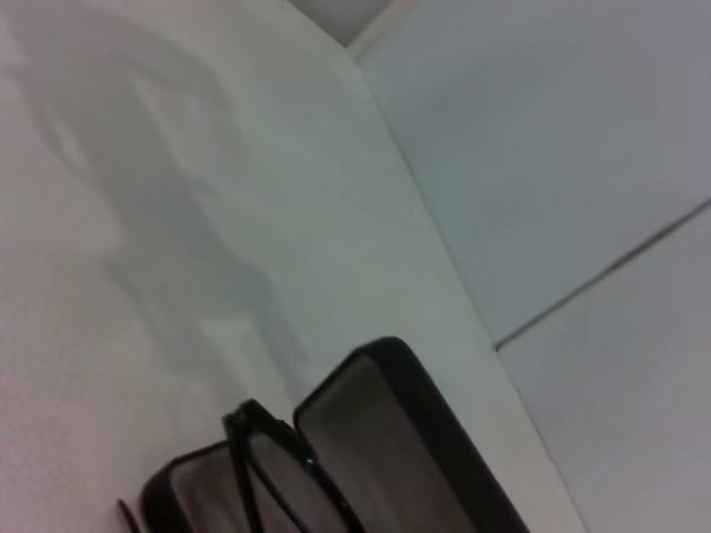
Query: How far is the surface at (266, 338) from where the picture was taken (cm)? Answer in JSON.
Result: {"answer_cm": 27.0}
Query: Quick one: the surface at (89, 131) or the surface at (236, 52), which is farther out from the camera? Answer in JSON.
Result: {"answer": "surface at (236, 52)"}
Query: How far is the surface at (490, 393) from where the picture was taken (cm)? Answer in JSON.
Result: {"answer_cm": 42.4}
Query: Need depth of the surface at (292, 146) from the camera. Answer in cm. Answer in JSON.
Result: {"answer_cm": 40.4}
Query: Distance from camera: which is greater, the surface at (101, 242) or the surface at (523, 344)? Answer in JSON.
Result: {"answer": "surface at (523, 344)"}
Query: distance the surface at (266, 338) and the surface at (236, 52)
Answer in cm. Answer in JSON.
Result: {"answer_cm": 22.5}
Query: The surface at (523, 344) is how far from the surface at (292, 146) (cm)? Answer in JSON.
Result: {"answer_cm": 21.1}
